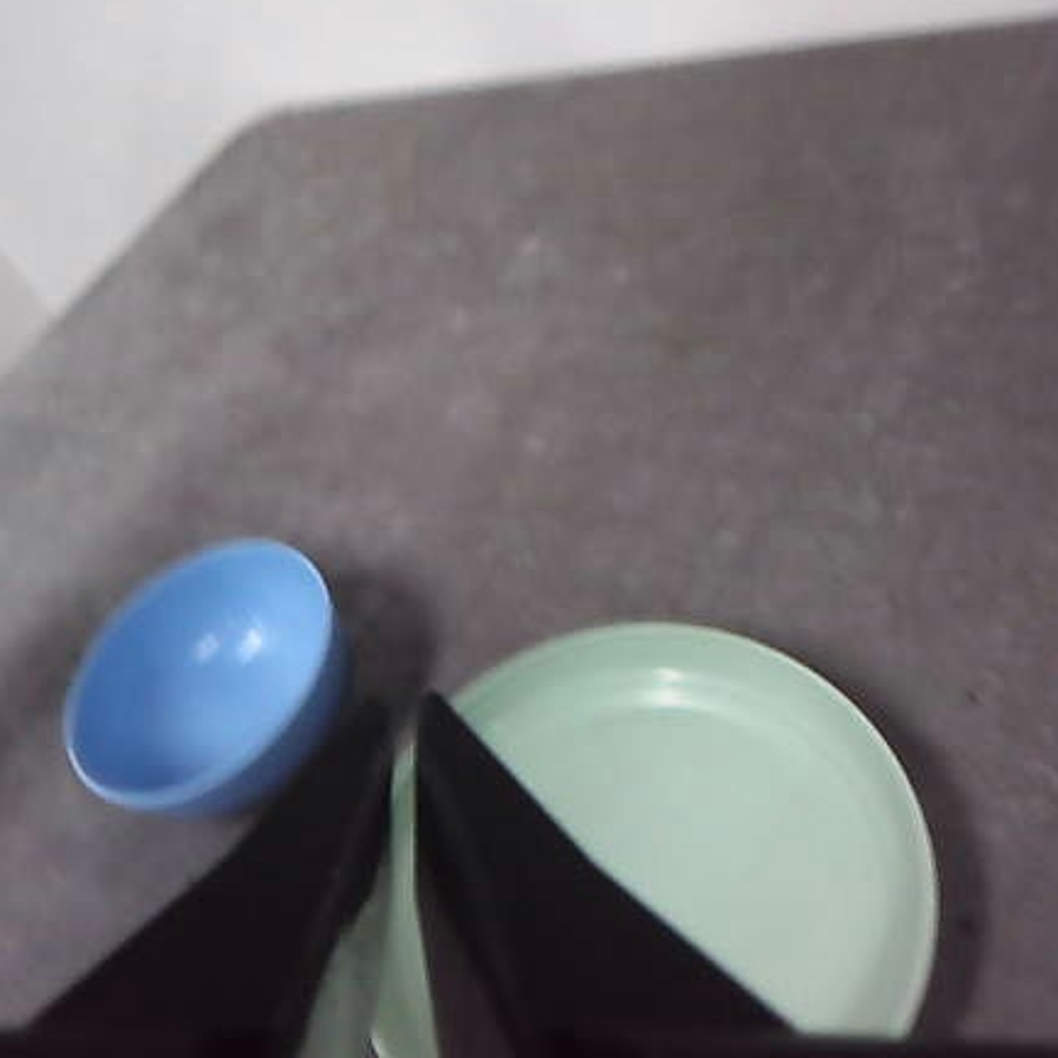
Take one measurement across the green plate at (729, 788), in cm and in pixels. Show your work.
Physical size ≈ 17.3 cm
Edges: (550, 640), (933, 955)
Size in the image = √((933 − 550)² + (955 − 640)²) = 496 px
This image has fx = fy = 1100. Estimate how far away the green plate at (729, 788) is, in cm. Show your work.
Depth = focal length × physical size / size in the image = 1100 × 17.3 / 496 = 38.4 cm
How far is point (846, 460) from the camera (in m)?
0.482
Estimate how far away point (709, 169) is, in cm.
67.1
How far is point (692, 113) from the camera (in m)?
0.722
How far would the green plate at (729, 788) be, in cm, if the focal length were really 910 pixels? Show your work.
Depth = focal length × physical size / size in the image = 910 × 17.3 / 496 = 31.7 cm
